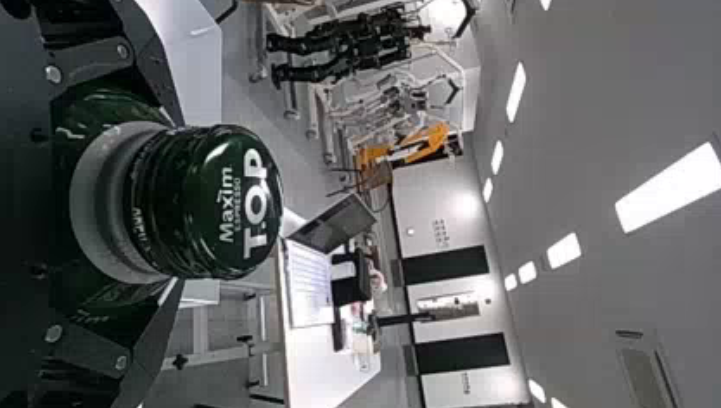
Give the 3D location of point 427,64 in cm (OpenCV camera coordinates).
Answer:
(90.1, -186.0, 498.1)

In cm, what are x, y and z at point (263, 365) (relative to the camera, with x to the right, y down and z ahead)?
(-53.7, 90.0, 208.7)

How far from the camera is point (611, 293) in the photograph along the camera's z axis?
3448 millimetres

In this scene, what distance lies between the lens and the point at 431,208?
21.339 feet

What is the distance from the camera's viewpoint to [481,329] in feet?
21.178

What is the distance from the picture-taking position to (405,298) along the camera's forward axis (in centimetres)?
646.1

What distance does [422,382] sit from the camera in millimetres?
6514

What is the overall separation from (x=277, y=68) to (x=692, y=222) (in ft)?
10.563

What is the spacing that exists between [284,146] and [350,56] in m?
0.938

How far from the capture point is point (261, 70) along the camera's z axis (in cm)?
292.5

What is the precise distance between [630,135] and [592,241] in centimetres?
126.8

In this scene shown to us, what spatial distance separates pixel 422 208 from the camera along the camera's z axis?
651.6cm

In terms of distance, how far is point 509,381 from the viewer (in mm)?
6370

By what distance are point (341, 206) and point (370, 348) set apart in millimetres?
941

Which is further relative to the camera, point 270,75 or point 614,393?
point 614,393

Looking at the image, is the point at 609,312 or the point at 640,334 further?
the point at 609,312

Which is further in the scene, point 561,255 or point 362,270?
point 561,255

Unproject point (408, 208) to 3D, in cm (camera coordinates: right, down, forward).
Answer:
(84.3, 7.5, 653.9)

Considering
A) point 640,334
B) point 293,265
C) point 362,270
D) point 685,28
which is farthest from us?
point 640,334

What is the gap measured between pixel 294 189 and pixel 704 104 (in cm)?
282.6

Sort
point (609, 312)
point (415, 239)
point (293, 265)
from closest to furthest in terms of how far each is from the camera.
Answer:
point (293, 265)
point (609, 312)
point (415, 239)

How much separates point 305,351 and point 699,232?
8.364ft

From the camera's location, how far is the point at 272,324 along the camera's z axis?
7.592 feet
